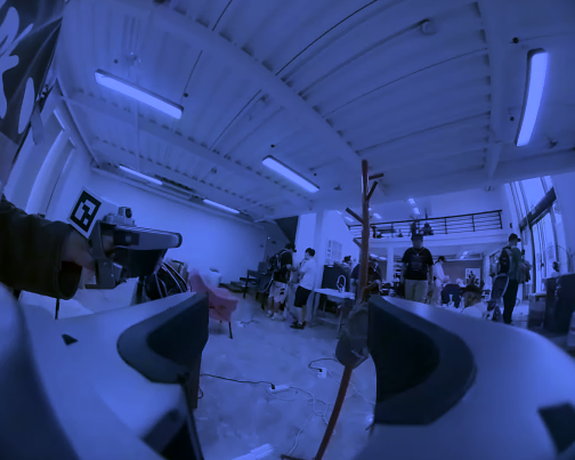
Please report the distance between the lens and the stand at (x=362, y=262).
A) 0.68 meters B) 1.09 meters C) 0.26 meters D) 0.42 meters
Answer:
A
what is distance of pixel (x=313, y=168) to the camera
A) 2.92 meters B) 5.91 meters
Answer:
A
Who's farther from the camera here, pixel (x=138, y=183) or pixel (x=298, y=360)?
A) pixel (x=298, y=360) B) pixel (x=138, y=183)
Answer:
B
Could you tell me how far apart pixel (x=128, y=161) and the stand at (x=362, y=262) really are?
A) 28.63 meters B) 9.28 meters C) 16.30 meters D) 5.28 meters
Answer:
D
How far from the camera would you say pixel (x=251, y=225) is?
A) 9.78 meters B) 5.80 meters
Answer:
B
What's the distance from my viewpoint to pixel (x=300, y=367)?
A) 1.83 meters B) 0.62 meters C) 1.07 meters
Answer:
A
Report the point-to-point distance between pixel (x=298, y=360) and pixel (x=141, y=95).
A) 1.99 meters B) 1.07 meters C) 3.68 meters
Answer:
C
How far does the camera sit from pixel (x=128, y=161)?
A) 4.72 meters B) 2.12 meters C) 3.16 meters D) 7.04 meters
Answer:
C
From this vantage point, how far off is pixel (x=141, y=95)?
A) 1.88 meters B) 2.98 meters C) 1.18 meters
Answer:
C
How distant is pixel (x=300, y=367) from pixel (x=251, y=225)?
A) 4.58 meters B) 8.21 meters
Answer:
A
